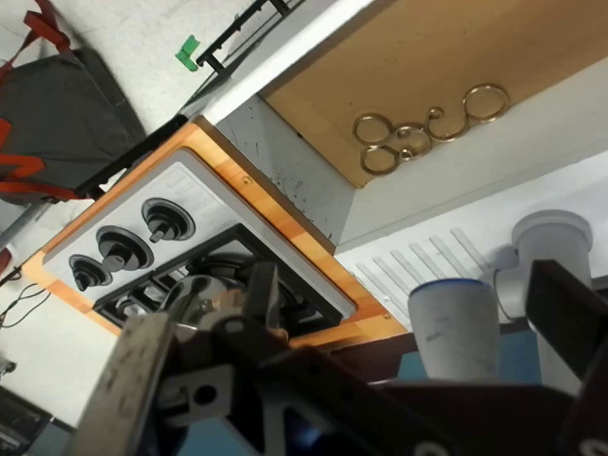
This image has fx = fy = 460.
Depth comparison of the surface at (450, 427) and the surface at (26, 229): the farther is the surface at (26, 229).
Of the surface at (63, 23) and the surface at (500, 45), the one farther from the camera is the surface at (63, 23).
Looking through the camera, the surface at (14, 45) is about 1078 millimeters away.
From the viewpoint of this photo, the surface at (60, 225) is 1514 millimeters away.
The surface at (567, 123) appears at a camera distance of 310 millimeters.
